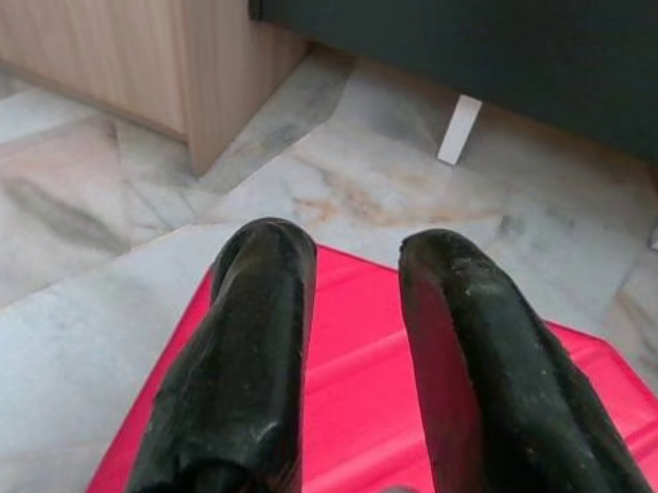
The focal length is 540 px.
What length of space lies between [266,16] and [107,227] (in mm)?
400

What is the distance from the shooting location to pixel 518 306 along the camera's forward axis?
0.227 ft

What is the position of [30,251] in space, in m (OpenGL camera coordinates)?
(-0.435, -0.007, -0.775)

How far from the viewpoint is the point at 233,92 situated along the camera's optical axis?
2.833 ft

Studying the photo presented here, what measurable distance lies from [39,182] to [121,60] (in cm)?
24.8

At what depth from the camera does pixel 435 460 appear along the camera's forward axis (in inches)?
3.19

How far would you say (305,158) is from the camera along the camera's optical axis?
942 mm

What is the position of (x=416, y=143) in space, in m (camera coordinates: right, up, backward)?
(0.160, 0.192, -0.994)

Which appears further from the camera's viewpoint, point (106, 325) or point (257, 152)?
point (257, 152)

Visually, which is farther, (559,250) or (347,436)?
(559,250)

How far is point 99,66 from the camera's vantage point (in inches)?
31.00

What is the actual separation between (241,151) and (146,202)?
0.187m

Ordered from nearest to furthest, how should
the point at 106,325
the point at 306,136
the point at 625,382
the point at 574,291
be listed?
the point at 625,382 < the point at 106,325 < the point at 574,291 < the point at 306,136

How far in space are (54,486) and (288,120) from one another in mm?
673

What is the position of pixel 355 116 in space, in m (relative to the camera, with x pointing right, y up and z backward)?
(0.048, 0.248, -1.018)

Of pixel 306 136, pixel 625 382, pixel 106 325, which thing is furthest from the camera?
pixel 306 136

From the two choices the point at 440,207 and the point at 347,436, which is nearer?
the point at 347,436

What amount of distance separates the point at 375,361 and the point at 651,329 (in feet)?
2.377

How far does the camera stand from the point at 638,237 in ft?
3.034

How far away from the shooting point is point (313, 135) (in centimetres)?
97.7

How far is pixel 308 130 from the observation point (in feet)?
3.222

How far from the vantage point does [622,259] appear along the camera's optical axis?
0.893 metres

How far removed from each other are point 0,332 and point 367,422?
63.4 centimetres
